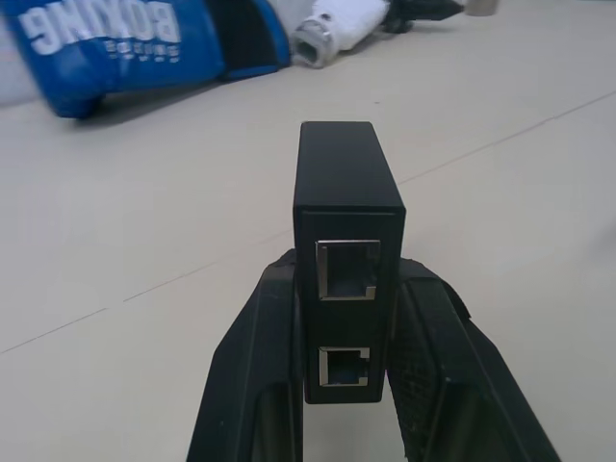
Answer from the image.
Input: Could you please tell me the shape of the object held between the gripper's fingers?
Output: It is a rectangular block with straight edges.
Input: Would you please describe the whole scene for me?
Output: Two dark gripper fingers are in the foreground with a black item between them. In the blurry background there is a blue item with white lettering, along with a white object and a few other things near the top edge.
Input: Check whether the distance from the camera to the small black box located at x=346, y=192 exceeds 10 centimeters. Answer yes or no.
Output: No.
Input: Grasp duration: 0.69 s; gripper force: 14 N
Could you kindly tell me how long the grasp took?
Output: The grasp took 0.69 s.
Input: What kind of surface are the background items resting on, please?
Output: They are resting on a pale, flat surface with a thin line running across it.
